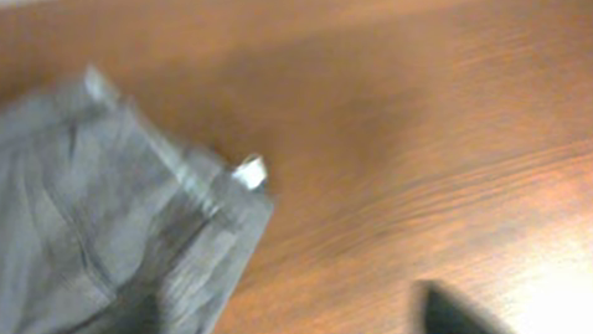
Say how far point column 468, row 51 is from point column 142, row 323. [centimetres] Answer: around 58.2 centimetres
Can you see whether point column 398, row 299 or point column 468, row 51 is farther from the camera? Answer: point column 468, row 51
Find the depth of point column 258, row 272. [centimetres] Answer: around 44.1 centimetres
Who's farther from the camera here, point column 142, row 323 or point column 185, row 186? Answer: point column 185, row 186
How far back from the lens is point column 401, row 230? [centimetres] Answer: around 47.9 centimetres
